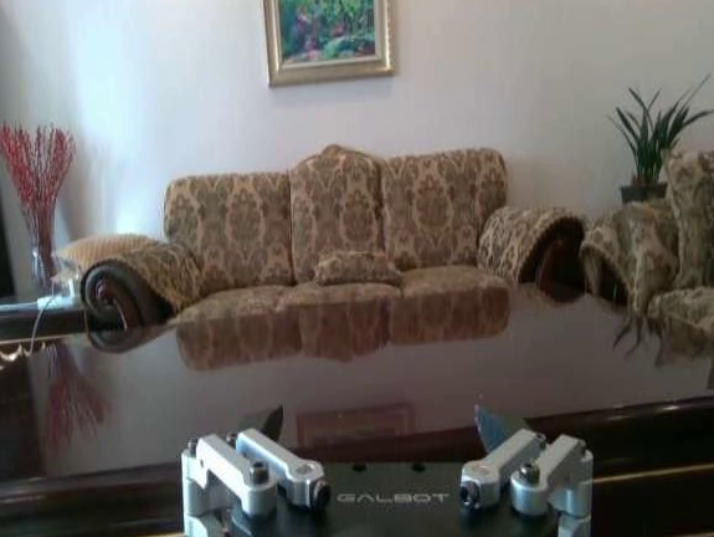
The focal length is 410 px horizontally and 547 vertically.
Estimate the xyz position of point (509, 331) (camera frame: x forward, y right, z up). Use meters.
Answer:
(1.036, 0.396, -0.122)

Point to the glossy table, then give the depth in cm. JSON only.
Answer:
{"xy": [369, 384], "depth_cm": 80.7}

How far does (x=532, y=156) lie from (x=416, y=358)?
2.228 m

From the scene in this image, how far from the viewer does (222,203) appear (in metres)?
2.378

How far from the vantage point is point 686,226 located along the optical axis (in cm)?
143.2

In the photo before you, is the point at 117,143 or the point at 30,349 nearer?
the point at 30,349

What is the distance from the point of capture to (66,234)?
2673 millimetres

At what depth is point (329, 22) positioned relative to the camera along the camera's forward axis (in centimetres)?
260.4

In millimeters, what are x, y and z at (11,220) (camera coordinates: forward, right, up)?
(2636, -2257, 233)

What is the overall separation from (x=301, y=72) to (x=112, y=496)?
2.343 meters

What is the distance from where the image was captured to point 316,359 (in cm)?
97.1

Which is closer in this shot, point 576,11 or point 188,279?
point 188,279

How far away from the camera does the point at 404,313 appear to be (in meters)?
1.264

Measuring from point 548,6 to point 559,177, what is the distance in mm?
831

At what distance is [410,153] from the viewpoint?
2.704 m

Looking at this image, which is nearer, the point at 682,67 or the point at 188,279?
the point at 188,279

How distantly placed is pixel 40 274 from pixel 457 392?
2723 millimetres

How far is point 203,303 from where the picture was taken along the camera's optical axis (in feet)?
6.407
